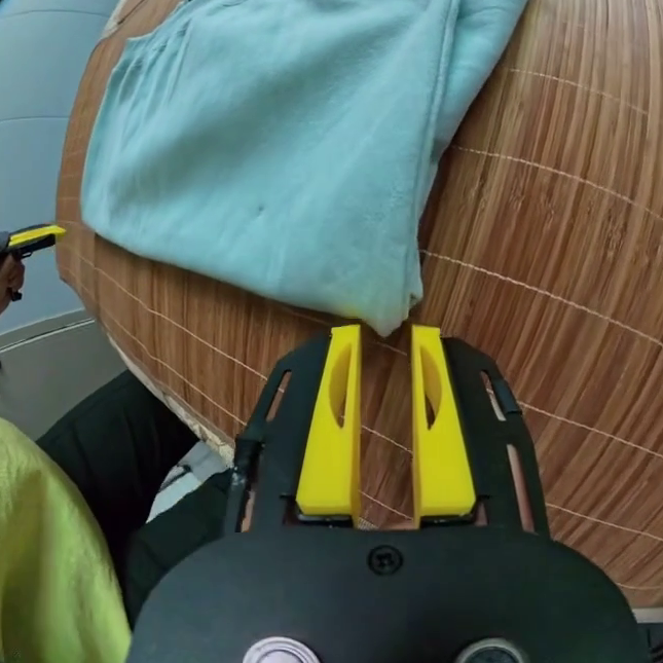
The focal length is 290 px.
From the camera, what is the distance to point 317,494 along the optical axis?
0.204 feet

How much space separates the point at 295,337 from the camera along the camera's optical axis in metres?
0.228

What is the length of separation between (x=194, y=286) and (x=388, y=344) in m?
0.215

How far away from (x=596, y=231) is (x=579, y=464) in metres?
0.151

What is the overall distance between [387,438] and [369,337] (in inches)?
3.13

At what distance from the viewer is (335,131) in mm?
153

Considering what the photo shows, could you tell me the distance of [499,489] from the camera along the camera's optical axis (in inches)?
2.12

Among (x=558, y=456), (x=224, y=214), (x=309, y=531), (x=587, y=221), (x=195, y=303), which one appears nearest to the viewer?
(x=309, y=531)

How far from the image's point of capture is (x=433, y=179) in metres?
0.139

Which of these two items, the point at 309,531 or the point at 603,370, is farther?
the point at 603,370

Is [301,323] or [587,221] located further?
[301,323]

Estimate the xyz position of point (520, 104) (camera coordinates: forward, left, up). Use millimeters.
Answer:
(109, -99, 134)

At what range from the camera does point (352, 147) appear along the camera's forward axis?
14.5 cm

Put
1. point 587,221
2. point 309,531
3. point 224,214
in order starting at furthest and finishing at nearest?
1. point 224,214
2. point 587,221
3. point 309,531

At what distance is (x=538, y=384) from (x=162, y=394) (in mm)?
460

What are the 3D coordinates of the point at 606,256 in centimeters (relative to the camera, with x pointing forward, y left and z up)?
(10.3, -14.5, 4.4)

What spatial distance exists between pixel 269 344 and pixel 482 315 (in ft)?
0.558

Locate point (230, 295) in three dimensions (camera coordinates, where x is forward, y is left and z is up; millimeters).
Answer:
(260, 93, 33)

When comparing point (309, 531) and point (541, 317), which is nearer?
point (309, 531)

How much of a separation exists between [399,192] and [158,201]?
0.255 meters

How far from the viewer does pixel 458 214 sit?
14.7cm

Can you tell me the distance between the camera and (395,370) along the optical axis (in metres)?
0.189

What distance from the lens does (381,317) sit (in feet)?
0.502
